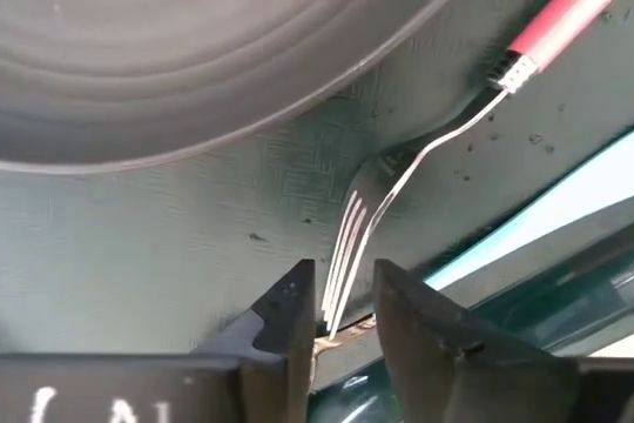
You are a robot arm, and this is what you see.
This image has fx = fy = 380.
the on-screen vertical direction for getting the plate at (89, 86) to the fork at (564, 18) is up
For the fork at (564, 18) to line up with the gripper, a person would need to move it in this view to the left.
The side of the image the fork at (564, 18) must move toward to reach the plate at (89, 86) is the left.
